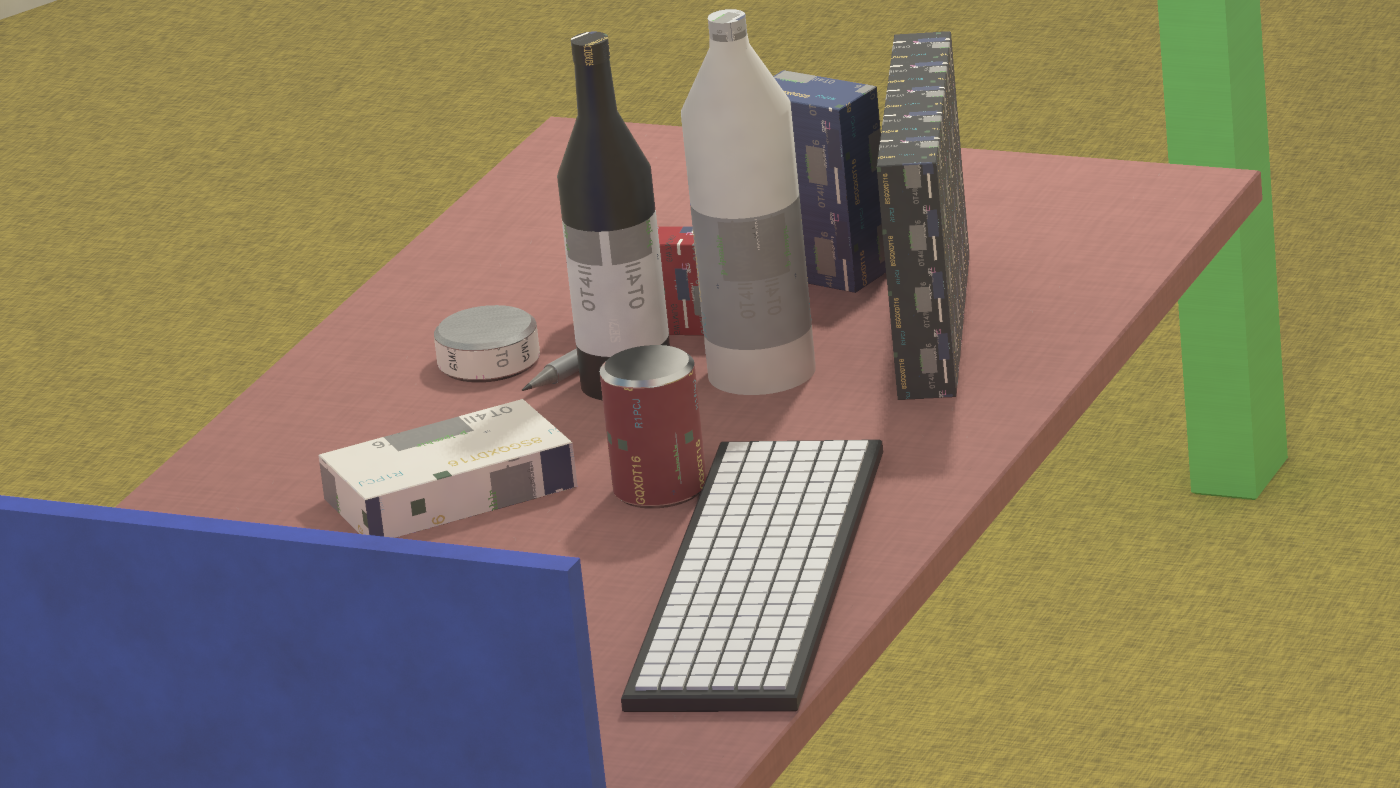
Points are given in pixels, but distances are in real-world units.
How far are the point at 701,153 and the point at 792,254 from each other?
116mm

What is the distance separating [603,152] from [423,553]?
0.876 metres

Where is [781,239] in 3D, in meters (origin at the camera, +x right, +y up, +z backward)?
(0.065, 0.124, -4.901)

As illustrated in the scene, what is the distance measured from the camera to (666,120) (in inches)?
314.30

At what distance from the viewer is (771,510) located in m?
4.709

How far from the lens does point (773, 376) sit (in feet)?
16.214

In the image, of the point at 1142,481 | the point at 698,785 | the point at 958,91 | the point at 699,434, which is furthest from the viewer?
the point at 958,91

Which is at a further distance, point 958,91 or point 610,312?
point 958,91

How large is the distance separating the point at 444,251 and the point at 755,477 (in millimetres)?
609

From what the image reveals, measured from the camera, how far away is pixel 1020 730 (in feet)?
20.813

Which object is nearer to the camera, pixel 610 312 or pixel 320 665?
pixel 320 665

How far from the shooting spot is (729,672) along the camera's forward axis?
14.654 ft

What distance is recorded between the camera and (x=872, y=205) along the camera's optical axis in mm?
5113

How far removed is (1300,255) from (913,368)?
2.555 metres

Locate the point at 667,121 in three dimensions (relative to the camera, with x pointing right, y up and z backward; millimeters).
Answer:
(-42, 355, -7980)

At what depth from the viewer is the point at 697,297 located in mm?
5051

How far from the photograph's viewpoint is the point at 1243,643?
6475 millimetres

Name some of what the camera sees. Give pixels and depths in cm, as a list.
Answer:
- keyboard (754,578): 460.4 cm
